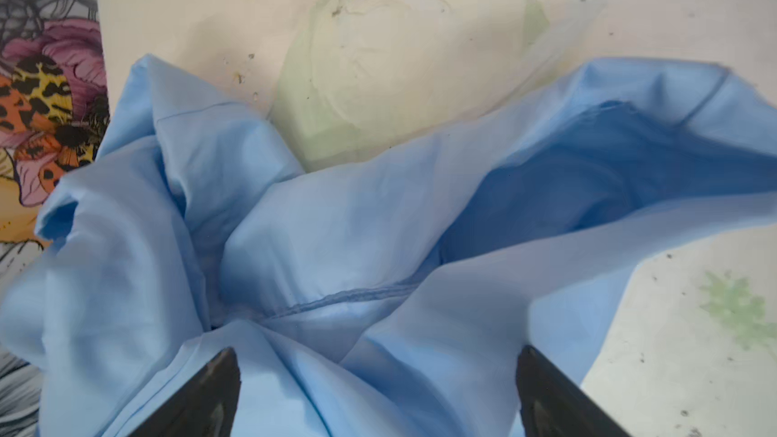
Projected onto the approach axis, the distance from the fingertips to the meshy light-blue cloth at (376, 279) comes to 6.4 cm.
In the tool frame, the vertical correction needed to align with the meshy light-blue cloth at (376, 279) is 2.3 cm down.
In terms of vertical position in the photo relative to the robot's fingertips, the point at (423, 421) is further down.
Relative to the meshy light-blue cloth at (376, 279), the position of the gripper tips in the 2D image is lower.
